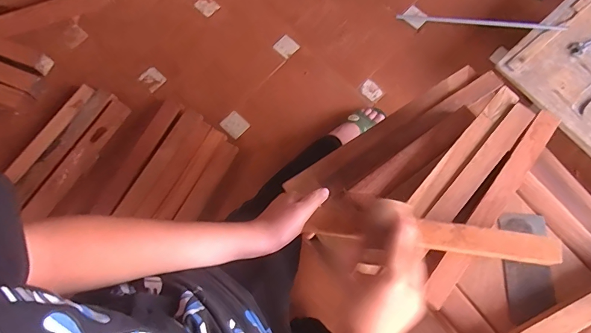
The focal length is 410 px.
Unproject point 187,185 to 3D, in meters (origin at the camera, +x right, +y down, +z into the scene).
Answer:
(-0.305, 0.055, 1.165)

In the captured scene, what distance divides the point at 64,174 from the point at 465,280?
3.657 feet

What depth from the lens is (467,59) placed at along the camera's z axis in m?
1.301

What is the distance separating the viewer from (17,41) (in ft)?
4.450

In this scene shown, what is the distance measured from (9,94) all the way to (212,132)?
62.5cm

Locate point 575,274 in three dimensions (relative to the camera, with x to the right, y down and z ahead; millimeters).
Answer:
(385, 149, 542)

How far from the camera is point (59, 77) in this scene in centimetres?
130.9

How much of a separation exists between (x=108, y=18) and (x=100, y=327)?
4.262ft

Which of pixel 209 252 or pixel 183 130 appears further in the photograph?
pixel 183 130

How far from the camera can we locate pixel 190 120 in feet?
3.968

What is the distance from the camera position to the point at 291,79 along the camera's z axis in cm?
130.9

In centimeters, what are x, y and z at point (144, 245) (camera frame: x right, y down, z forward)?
(-15.7, 8.3, 43.0)

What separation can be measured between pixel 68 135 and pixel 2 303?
3.649 ft

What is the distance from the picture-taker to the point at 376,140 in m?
0.685

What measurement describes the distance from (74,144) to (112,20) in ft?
1.408

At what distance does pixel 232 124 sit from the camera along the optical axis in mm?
1241

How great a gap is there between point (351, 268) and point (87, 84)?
1.148m

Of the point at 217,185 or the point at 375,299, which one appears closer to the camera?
the point at 375,299

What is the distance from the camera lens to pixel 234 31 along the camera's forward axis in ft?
4.463

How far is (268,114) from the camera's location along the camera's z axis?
4.179 ft

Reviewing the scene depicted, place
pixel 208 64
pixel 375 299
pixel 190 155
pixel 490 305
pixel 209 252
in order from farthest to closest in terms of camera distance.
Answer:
1. pixel 208 64
2. pixel 190 155
3. pixel 490 305
4. pixel 209 252
5. pixel 375 299

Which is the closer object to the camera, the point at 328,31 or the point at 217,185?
the point at 217,185

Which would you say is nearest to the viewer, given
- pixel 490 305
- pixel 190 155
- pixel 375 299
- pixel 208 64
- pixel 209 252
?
pixel 375 299
